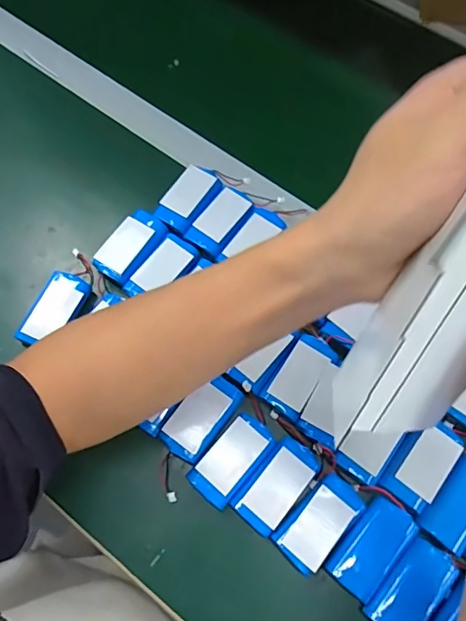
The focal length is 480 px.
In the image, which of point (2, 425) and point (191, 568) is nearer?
point (2, 425)

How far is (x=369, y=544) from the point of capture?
1.140ft

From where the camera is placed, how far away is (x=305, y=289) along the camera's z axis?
0.794 ft

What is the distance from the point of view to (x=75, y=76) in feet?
1.729

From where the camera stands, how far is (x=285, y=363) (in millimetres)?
388

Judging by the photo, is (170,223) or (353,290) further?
(170,223)

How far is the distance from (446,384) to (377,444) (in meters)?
0.138

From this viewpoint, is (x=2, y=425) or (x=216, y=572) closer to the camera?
(x=2, y=425)

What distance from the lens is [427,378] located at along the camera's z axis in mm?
229

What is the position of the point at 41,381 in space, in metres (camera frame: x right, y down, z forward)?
(-0.118, 0.044, 0.297)

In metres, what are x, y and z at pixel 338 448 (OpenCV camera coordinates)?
(0.080, 0.105, 0.366)

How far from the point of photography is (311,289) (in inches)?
9.53

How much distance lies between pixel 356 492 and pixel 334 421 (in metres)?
0.054

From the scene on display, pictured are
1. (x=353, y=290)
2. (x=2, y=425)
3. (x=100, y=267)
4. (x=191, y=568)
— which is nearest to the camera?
(x=353, y=290)

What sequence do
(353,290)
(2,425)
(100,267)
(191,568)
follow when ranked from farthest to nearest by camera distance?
(100,267), (191,568), (2,425), (353,290)

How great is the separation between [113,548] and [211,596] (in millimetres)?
79

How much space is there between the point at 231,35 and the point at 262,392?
56.5 cm

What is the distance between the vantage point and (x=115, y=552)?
350 mm

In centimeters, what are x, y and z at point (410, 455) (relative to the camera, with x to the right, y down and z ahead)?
(13.3, 10.9, 36.1)

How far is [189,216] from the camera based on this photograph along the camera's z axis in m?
0.430

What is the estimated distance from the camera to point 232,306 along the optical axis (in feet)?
0.854

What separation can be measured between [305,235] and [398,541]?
24.9 cm

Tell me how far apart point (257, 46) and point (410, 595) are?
712 mm
